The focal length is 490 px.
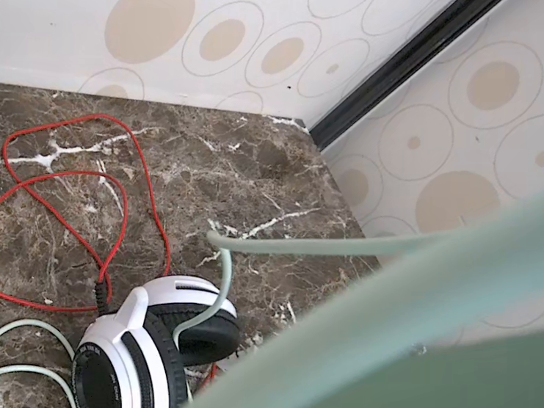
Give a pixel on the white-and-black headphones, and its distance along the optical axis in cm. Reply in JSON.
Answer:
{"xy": [133, 369], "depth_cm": 32.0}

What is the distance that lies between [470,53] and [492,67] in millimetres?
36

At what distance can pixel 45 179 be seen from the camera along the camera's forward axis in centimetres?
45.4

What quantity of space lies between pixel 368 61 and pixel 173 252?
1.507 ft

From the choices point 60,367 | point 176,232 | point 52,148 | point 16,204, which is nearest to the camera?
point 60,367

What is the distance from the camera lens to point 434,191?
851 mm

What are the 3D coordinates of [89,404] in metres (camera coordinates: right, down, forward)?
(-0.132, 0.140, 0.338)

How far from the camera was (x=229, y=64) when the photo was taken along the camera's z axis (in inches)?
26.83

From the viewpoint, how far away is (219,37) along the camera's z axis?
629mm

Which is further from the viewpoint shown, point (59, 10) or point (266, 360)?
point (59, 10)

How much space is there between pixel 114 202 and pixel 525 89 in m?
0.556

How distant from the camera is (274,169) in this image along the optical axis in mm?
754

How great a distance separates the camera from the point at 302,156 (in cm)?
82.6

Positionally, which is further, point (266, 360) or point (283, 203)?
point (283, 203)

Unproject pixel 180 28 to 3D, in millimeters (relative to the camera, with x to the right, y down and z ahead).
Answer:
(-107, -187, 583)

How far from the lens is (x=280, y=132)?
2.699 feet

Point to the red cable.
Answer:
(49, 202)

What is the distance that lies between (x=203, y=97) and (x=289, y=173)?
0.539 ft

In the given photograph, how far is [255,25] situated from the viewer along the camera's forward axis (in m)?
0.649
